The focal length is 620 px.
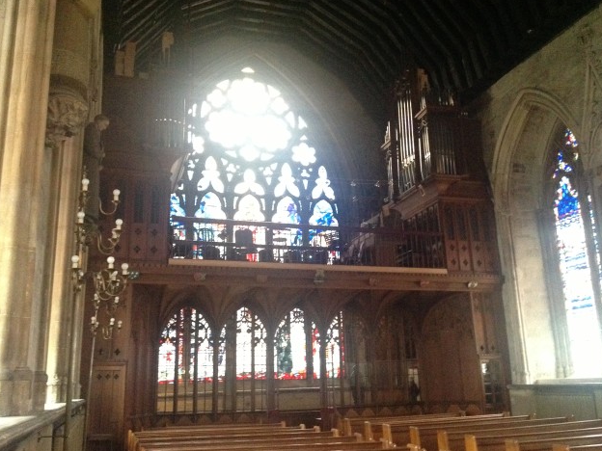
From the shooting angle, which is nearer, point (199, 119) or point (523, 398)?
point (523, 398)

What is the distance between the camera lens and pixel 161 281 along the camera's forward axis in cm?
1104

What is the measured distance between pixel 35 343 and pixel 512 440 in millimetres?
4383

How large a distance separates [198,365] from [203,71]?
26.9ft

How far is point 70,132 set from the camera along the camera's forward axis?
5.90m

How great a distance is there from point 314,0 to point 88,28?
381 inches

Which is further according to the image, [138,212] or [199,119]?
[199,119]

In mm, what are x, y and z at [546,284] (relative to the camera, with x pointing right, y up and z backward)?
(5036, -1217, -12628)

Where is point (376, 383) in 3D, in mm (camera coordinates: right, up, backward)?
(1639, -3414, -13325)

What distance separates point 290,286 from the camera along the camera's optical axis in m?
11.8

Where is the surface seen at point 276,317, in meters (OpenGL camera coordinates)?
(-0.53, -1.97, -13.18)

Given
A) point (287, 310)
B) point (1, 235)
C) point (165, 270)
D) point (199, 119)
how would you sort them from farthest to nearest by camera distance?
point (199, 119) → point (287, 310) → point (165, 270) → point (1, 235)

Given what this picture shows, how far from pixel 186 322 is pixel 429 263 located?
5208 millimetres

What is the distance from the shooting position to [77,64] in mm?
5986

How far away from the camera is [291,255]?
1303 centimetres

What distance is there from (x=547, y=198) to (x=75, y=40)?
10.0 m

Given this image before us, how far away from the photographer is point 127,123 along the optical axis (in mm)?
12175

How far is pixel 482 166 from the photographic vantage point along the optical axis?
13.6m

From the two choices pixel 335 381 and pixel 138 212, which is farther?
pixel 335 381

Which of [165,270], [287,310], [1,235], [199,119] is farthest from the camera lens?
[199,119]

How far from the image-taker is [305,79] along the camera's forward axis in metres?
17.8

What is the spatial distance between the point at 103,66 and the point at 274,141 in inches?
226

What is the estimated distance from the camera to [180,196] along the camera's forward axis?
15700mm
